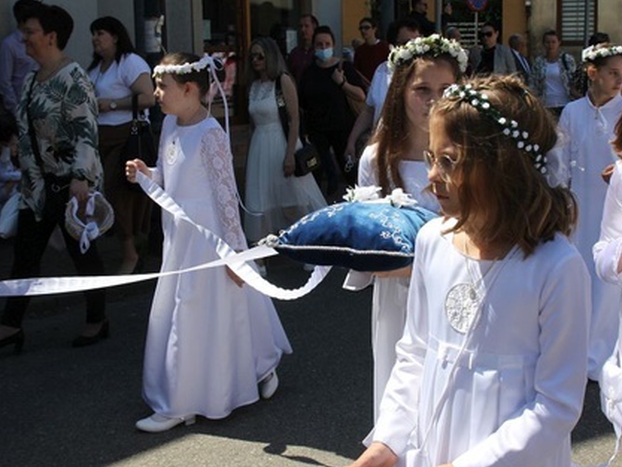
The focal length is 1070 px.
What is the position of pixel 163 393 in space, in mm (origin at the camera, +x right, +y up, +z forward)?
(-751, -814, 5531)

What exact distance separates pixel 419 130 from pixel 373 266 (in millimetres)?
650

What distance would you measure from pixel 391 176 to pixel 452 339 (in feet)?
4.55

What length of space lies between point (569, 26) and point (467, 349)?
26.6 metres

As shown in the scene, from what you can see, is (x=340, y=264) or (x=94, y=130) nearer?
(x=340, y=264)

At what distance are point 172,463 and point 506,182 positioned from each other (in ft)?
9.79

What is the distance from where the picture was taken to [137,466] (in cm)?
498

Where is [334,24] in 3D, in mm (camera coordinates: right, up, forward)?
(354, 3077, 15819)

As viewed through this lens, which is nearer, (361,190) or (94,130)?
(361,190)

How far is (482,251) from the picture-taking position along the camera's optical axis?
8.45 ft

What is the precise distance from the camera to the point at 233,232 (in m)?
5.56

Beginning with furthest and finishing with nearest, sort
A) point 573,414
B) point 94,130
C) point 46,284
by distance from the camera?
point 94,130 > point 46,284 > point 573,414

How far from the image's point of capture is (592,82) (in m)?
6.44

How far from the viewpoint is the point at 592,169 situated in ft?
21.5

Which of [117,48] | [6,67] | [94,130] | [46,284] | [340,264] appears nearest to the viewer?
[340,264]

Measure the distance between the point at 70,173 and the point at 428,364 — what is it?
14.0ft

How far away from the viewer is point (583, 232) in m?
6.70

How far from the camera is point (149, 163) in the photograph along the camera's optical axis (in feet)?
26.1

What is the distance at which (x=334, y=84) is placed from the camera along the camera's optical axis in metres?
10.5

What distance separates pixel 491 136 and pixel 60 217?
4.64 meters

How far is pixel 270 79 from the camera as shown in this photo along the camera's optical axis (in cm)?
895

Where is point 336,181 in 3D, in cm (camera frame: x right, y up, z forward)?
(26, 54, 1103)
